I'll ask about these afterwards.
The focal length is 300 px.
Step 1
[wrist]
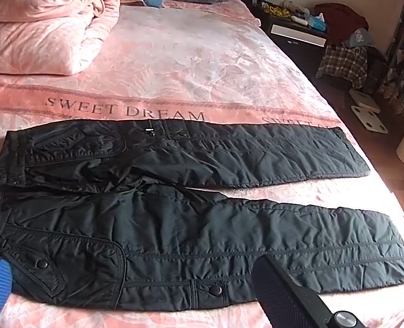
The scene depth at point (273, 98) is 96.2 cm.
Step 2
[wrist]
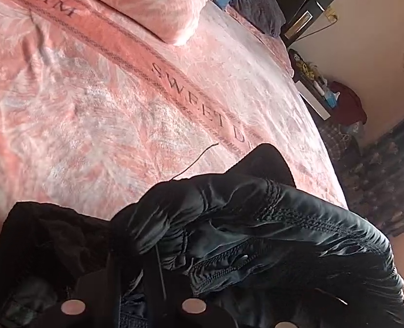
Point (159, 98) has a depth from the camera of 48.4 cm.
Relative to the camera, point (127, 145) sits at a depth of 37.2 cm.
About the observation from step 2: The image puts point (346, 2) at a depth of 181.9 cm.
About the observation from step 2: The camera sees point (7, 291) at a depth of 14.9 cm.
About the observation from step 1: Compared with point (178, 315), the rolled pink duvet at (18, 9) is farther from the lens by 25.1 cm.
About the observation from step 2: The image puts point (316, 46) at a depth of 207.8 cm.
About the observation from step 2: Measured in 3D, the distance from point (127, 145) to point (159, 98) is 14.4 cm.
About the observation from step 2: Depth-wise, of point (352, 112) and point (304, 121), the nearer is point (304, 121).
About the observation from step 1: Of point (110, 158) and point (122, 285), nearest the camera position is point (122, 285).
